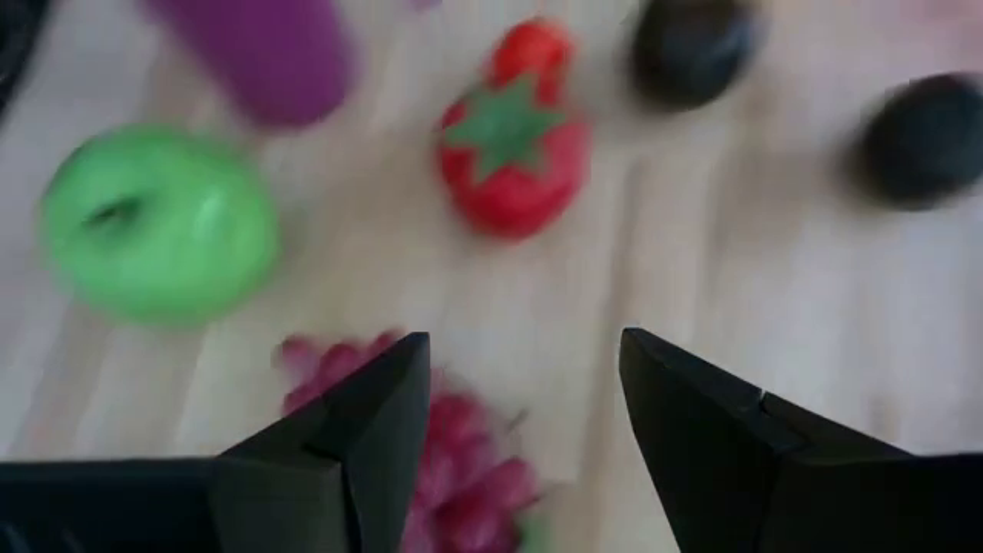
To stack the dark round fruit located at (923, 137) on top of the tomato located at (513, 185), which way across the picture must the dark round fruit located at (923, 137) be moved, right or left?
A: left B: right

A

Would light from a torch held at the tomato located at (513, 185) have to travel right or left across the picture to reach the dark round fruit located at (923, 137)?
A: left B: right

B

